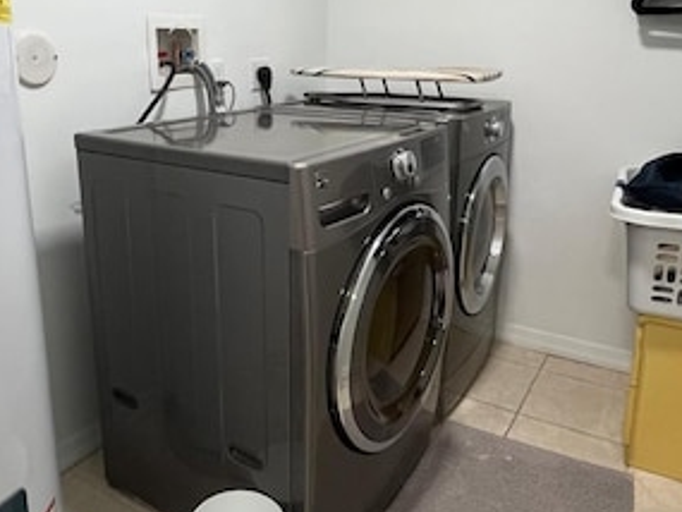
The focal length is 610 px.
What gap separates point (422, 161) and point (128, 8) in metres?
0.95

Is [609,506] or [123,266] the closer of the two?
[123,266]

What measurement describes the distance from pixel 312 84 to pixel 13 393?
186cm

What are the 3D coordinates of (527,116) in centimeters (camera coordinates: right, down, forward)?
(67, -53, 227)

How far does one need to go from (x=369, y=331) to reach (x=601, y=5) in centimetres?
143

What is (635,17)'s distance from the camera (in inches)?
79.9

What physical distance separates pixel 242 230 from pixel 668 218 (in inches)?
43.4

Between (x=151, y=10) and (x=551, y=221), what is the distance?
1.58 m

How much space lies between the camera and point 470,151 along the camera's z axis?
1863mm

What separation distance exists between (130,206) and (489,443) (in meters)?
1.29

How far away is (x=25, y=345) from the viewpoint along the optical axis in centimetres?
101

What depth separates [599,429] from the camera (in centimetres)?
205

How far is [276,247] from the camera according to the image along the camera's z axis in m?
1.14

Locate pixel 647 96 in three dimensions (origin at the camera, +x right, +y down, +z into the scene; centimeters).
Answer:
(100, -54, 208)

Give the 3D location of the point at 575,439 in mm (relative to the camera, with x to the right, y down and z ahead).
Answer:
(696, 540, 2003)

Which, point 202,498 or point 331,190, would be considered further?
point 202,498

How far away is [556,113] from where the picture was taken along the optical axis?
2226 millimetres

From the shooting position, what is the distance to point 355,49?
8.24 ft

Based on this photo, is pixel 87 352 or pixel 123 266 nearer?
pixel 123 266

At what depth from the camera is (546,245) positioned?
2.38 m

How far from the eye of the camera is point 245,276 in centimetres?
120

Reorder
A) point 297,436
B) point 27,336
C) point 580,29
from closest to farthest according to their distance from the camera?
point 27,336, point 297,436, point 580,29

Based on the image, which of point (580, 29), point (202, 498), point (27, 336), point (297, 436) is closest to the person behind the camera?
point (27, 336)
